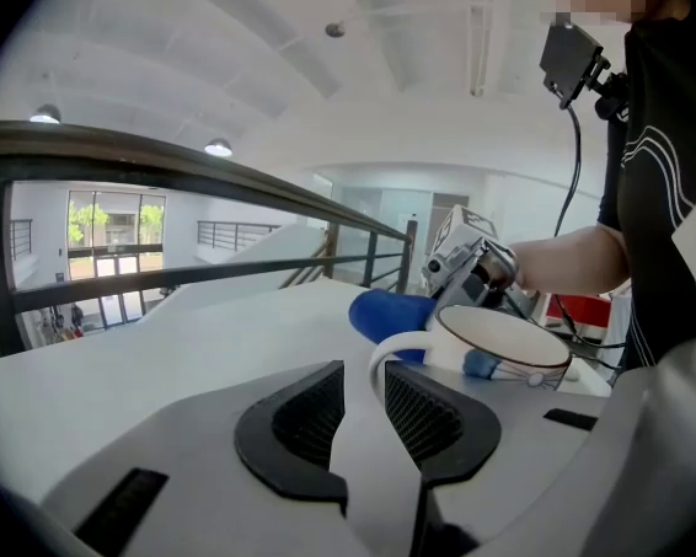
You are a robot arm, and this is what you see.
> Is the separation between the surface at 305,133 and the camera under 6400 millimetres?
Yes.
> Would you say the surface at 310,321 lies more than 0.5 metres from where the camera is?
No.
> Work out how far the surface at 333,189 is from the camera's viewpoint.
About 501.8 centimetres.
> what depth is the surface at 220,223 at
About 519.5 centimetres.
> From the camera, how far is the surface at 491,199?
About 269.9 centimetres.
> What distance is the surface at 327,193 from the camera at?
About 492.6 centimetres.
